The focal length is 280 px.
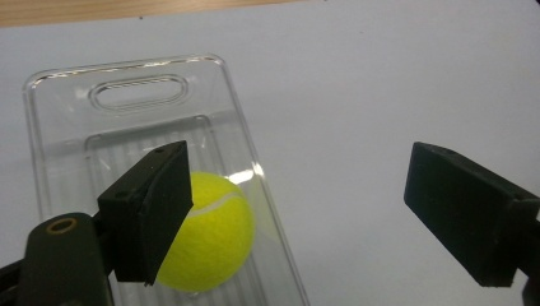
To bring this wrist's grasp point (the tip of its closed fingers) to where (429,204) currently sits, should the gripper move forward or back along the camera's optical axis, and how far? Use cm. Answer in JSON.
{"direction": "back", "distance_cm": 2.1}

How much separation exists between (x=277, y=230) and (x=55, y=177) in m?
0.164

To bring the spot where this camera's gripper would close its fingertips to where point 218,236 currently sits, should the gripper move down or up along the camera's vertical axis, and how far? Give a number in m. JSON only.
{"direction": "down", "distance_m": 0.041}

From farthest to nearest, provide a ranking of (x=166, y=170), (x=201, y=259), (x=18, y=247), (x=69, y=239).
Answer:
(x=18, y=247) → (x=201, y=259) → (x=166, y=170) → (x=69, y=239)

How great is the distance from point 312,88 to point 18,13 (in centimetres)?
25.9

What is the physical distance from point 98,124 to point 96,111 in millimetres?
35

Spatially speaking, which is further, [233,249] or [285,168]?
[285,168]

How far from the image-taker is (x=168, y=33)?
0.255 metres

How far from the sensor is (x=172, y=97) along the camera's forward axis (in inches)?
9.07

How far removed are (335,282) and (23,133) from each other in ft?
0.843

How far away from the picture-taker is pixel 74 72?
0.140 metres

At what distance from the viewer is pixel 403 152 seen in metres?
0.277

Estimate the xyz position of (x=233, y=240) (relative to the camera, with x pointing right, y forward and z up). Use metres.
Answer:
(-0.019, 0.147, -0.046)

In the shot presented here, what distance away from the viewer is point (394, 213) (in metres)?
0.250

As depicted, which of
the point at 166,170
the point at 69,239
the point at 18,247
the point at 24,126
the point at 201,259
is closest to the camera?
the point at 69,239

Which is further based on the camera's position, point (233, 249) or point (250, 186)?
point (250, 186)

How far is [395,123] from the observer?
0.287 meters

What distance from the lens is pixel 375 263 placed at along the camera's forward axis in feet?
0.751

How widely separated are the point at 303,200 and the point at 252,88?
4.42 inches

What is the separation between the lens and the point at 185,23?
263 millimetres

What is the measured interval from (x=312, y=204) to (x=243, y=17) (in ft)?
0.654

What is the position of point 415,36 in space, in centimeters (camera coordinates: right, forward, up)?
(18.1, 34.1, 14.5)

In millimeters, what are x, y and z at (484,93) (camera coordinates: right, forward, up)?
(266, 340, 74)

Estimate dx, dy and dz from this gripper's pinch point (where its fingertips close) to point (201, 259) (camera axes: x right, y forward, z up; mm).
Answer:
(-45, 29, -52)

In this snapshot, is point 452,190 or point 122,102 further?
point 122,102

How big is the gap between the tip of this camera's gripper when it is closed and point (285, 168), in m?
0.128

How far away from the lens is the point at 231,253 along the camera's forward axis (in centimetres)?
14.7
